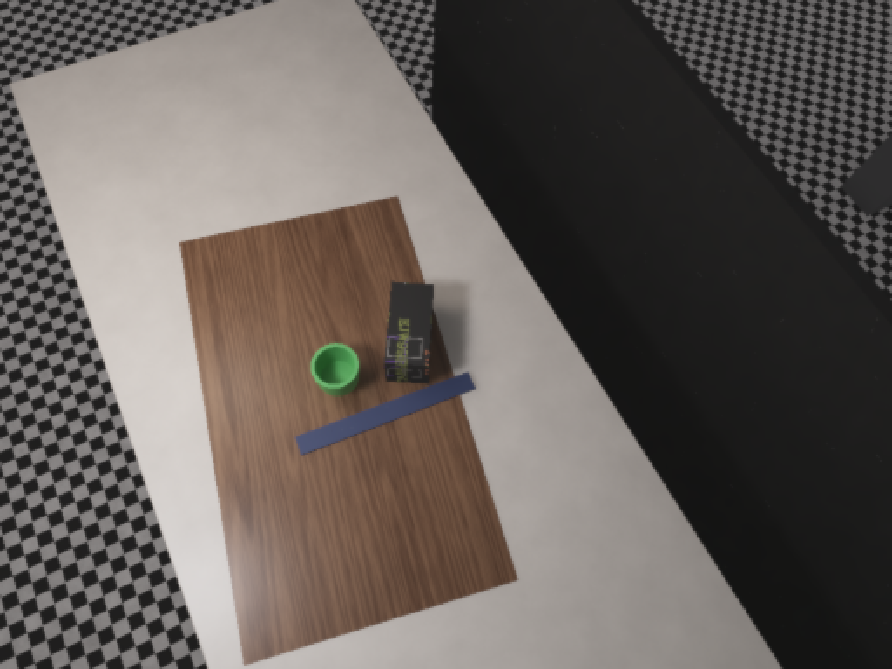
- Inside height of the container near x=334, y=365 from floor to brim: 0.040m
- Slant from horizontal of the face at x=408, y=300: 0 deg
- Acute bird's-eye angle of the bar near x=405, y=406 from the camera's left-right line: 23 deg
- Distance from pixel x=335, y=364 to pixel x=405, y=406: 0.110m
